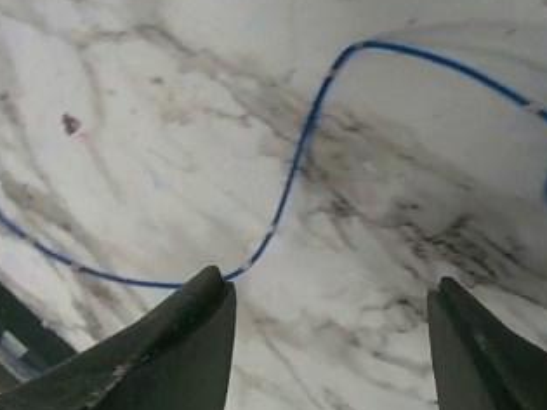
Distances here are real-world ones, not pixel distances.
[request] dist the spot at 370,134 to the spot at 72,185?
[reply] Just about 0.136 metres.
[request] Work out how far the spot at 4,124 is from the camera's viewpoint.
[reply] 0.260 metres or so.
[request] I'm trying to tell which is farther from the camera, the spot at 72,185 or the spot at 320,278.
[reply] The more distant is the spot at 72,185.
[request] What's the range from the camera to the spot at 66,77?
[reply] 0.220 metres from the camera.
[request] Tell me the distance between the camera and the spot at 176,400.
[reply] 0.109 metres, roughly.
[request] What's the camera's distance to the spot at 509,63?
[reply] Somewhere near 0.127 metres.
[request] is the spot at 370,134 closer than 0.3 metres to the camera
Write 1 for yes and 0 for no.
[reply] 1
